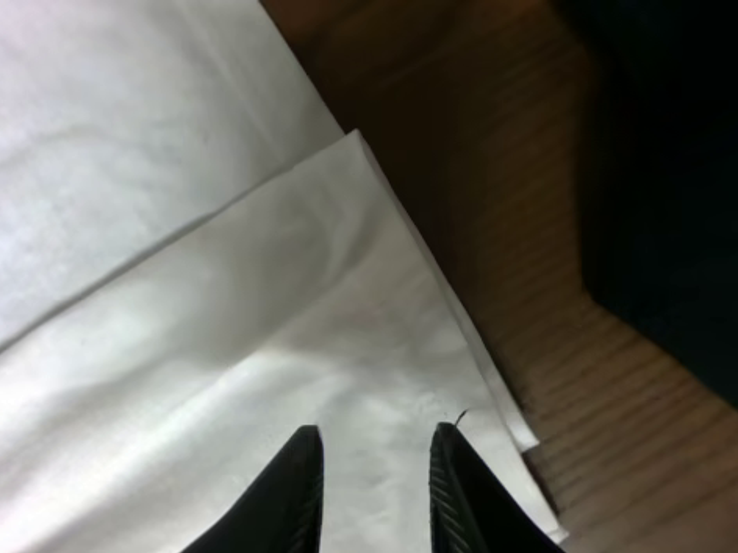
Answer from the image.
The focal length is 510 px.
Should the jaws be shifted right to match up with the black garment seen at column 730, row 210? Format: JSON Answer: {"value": true}
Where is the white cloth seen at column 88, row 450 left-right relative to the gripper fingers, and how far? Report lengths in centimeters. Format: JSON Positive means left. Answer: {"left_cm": 8}
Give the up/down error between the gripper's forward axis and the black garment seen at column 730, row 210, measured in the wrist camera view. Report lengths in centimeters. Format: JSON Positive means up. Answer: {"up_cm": 4}
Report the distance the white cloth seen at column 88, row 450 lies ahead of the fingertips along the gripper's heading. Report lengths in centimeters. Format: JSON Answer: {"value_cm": 4}
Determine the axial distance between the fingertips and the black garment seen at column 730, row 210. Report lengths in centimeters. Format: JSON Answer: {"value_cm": 3}
